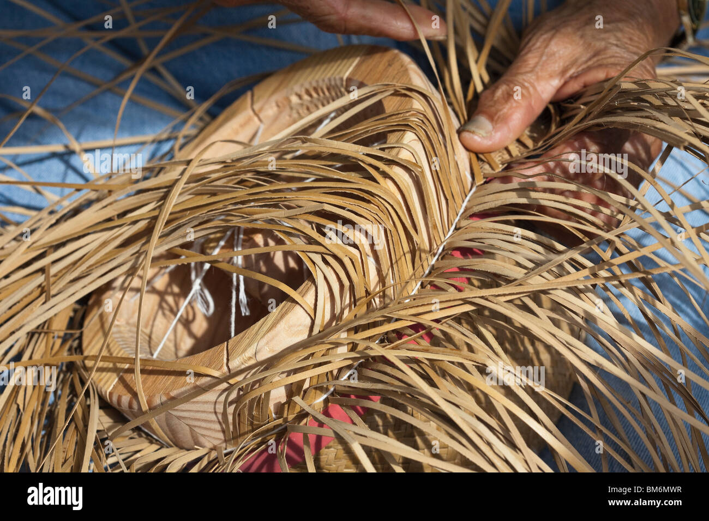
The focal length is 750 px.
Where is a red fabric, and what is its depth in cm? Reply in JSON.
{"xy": [337, 411], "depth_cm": 31.7}
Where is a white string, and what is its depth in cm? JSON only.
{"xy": [189, 297], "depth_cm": 38.8}
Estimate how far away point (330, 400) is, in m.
0.316
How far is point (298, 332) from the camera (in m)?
0.308
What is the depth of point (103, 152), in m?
0.510
